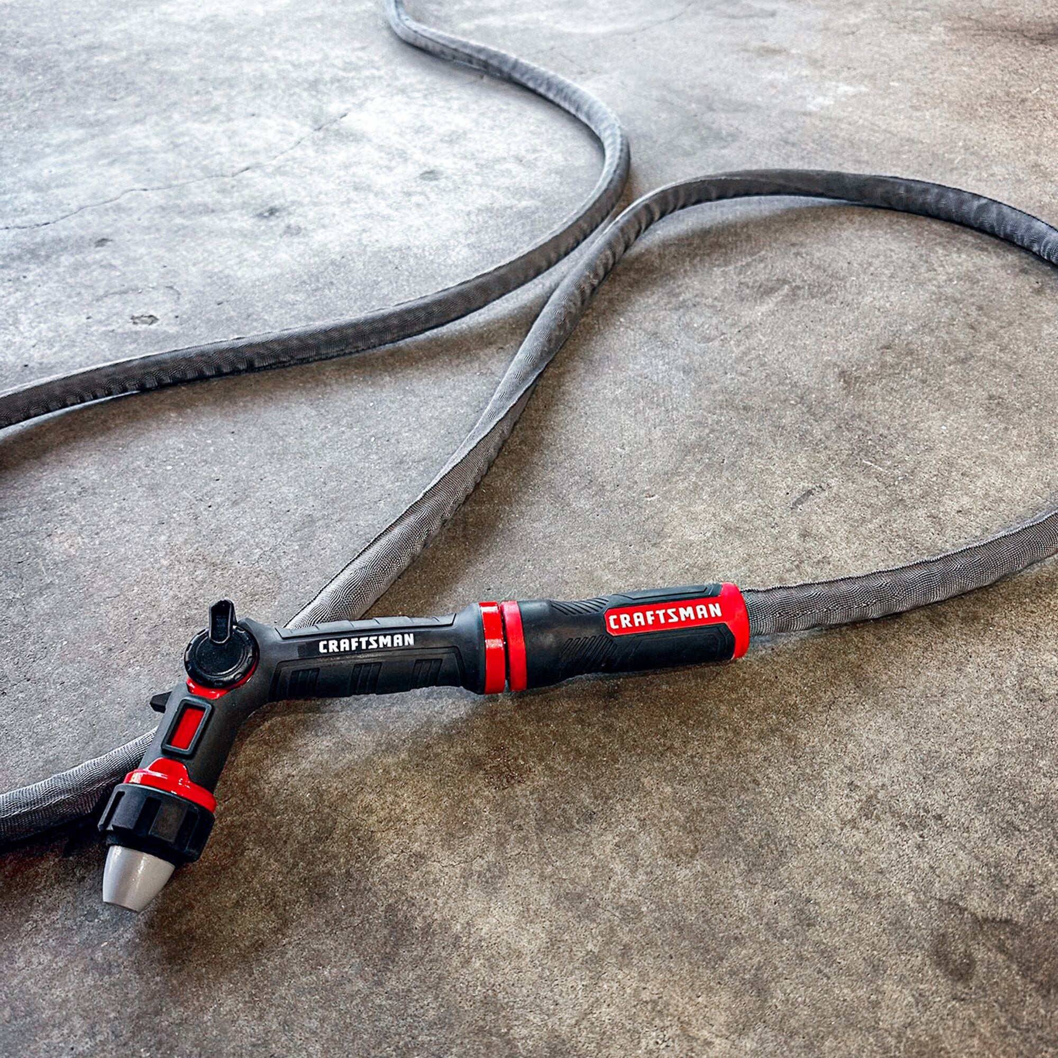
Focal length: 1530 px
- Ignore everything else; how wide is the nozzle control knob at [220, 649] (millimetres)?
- 35 mm
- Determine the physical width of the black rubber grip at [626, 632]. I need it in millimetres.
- 43 mm
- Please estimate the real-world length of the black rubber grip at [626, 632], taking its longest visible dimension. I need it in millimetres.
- 128 mm
